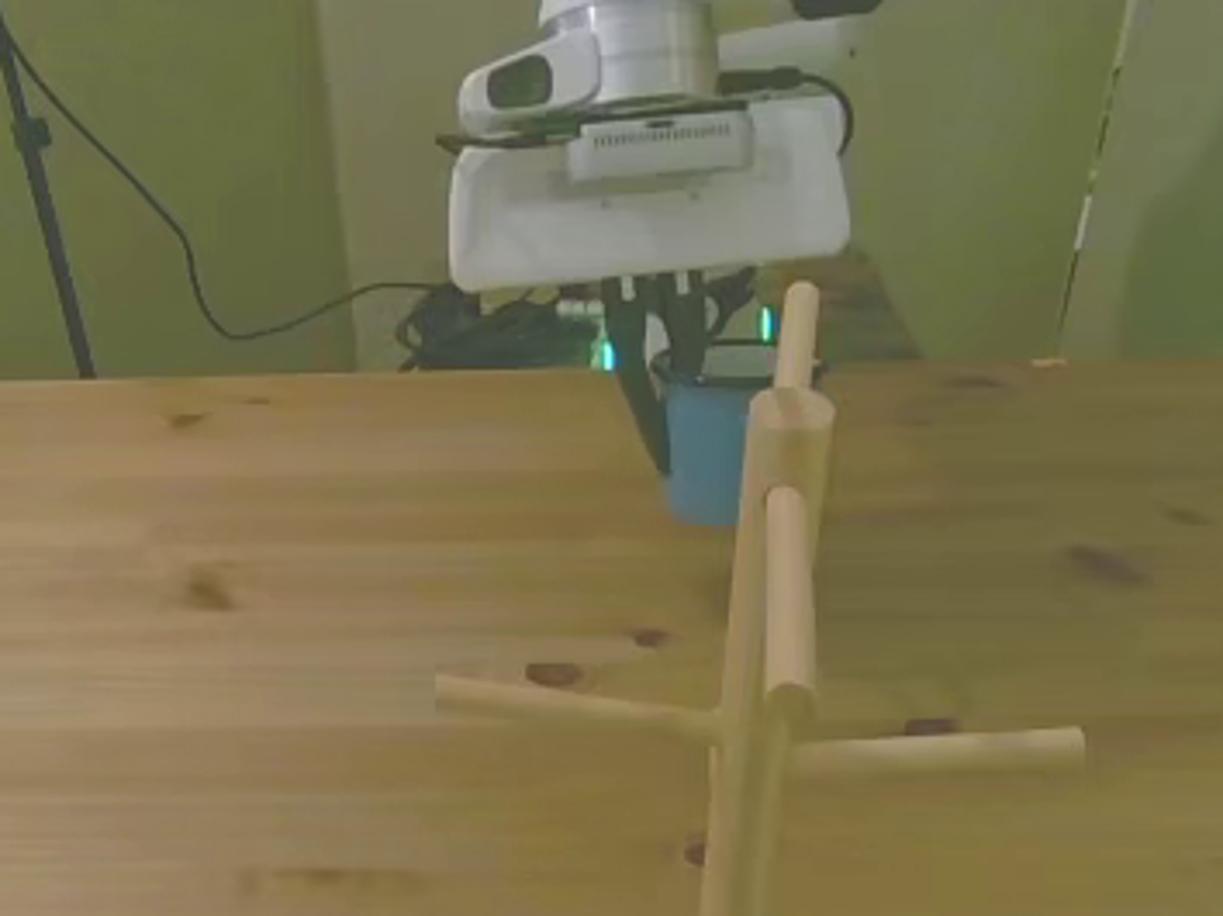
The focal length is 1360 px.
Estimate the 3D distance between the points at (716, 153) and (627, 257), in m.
0.067
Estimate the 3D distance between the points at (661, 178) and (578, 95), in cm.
6.0
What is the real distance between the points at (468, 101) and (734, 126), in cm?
13.0
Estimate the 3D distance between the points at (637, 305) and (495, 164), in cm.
9.8
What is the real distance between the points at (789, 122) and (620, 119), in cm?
8.5
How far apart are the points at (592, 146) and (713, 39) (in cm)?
7.6
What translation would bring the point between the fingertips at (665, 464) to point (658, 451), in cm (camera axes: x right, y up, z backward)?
-0.5, 0.7, 1.2
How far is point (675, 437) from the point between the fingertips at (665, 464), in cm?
1.9
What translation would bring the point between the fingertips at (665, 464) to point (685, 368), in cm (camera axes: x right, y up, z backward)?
0.8, 4.8, 1.5
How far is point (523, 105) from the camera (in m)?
0.642
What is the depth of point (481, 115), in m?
0.643
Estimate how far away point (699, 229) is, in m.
0.664
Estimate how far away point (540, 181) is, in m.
0.663
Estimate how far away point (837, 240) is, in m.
0.667
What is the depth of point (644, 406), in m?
0.679
